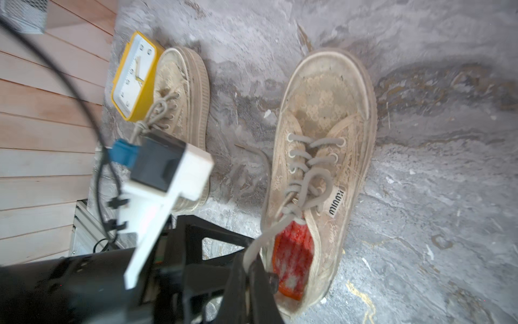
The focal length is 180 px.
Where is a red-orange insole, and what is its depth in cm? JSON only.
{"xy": [294, 249], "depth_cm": 16.0}
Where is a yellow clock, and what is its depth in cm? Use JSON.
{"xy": [133, 80], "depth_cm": 35.1}
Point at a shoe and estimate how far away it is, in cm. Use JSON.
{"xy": [328, 116], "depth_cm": 17.2}
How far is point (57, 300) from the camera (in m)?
0.102
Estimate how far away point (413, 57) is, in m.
0.181
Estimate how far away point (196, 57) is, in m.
0.290
